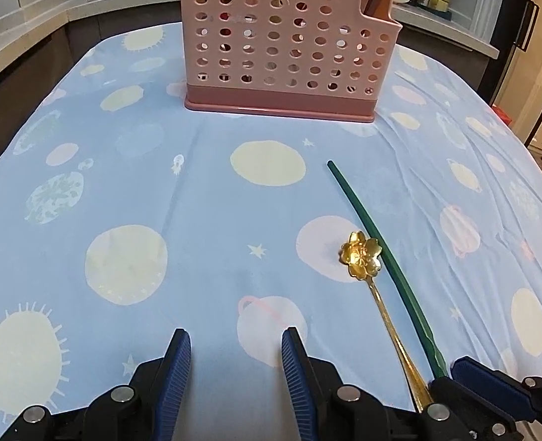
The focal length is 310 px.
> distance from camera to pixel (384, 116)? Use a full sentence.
Pixel (384, 116) lies at roughly 29.7 centimetres from the camera.
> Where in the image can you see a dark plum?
I don't see the dark plum anywhere in the frame.
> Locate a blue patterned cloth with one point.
(134, 180)
